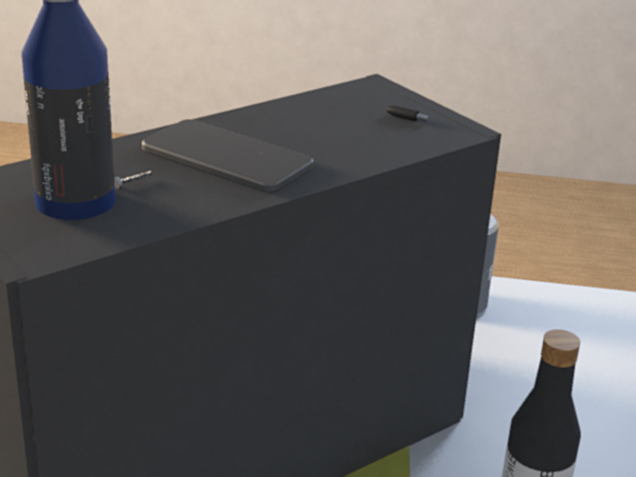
Q: Camera distance of the spot at x=627, y=373?
A: 1.270 m
Q: I'm trying to figure out if the bolt at x=130, y=179 or the spot at x=332, y=427 is closer to the camera. Which?
A: the bolt at x=130, y=179
Q: What's the distance to the plug at x=406, y=114 from the camera position?
A: 1.038 m
Q: How far is the spot at x=150, y=391 from me, looking through this camera?
A: 0.885 m
Q: Camera distance of the spot at x=277, y=312?
A: 0.937 m
Q: How far is the bottle at x=547, y=415 from where the picture was taken?
A: 0.927 m
Q: distance from camera to the spot at x=481, y=340?
A: 1.315 m
